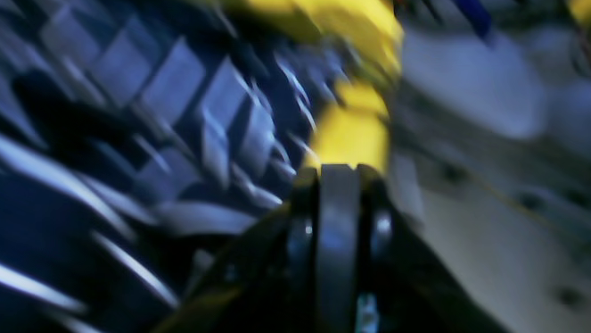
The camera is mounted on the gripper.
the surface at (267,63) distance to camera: 31 cm
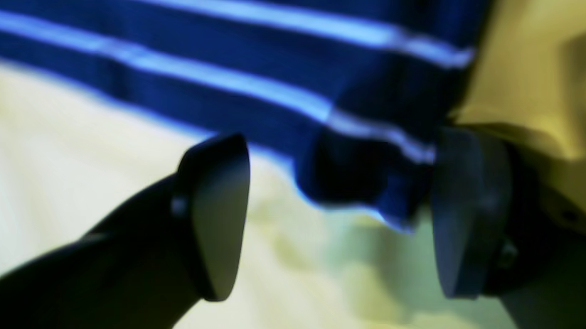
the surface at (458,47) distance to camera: 10 cm
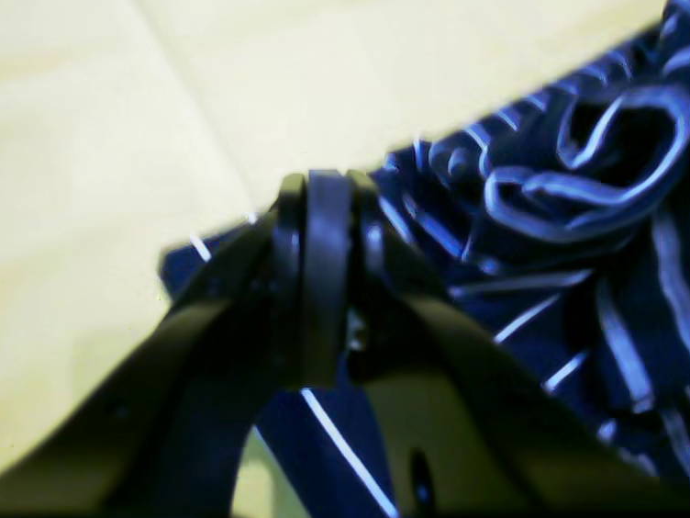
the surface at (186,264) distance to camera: 21 cm
